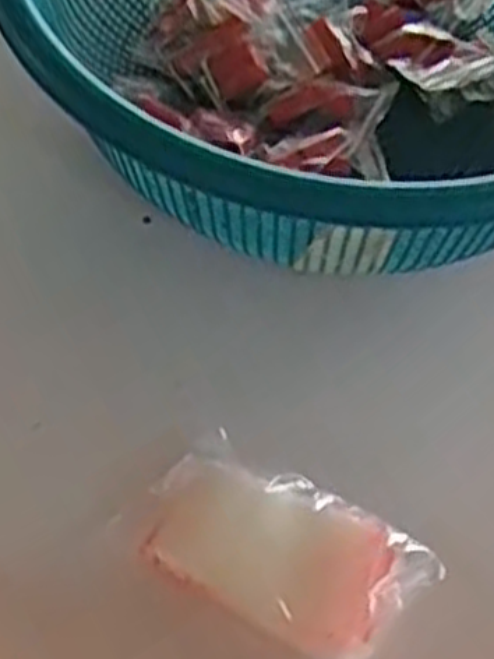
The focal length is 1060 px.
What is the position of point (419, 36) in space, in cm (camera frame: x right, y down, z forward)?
(8.3, -14.0, 50.5)

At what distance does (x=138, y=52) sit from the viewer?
0.496m

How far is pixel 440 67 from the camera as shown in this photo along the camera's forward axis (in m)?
0.481

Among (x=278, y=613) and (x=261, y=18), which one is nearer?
(x=278, y=613)

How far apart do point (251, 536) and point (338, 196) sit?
0.416 ft

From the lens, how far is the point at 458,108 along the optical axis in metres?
0.497

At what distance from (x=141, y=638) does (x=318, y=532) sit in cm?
7.2

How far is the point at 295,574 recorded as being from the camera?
369 millimetres

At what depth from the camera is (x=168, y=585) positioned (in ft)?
1.229

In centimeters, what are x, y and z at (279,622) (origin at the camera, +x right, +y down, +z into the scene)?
(1.1, 10.0, 36.5)

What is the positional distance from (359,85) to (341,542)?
0.724 feet

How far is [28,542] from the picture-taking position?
1.277 ft

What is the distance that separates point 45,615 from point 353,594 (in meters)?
0.109

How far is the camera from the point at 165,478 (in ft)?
1.284

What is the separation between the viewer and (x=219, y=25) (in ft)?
1.652

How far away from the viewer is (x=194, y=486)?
1.275 feet

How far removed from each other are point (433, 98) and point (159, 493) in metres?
0.231

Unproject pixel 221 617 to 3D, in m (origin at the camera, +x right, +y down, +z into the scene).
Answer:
(-0.009, 0.100, 0.369)

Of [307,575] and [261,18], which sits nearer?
[307,575]

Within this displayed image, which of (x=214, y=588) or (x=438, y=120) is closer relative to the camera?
(x=214, y=588)

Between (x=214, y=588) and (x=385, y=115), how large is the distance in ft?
0.751
